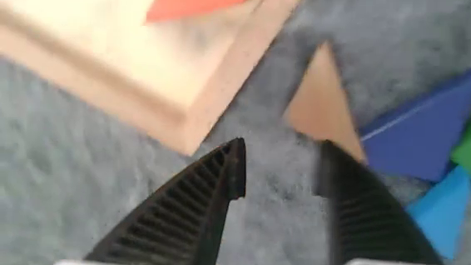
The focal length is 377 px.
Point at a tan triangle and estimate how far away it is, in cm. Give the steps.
Pixel: (321, 106)
Edge pixels: (287, 120), (346, 101)
Size in the image = sqrt((346 - 287)^2 + (120 - 101)^2) = 62 px
True size ≈ 2.4 cm
Distance = focal length * true size / size in the image = 377 * 2.4 / 62 = 14.6 cm
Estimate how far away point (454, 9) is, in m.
0.14
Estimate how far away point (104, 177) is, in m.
0.15
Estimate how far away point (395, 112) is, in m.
0.15
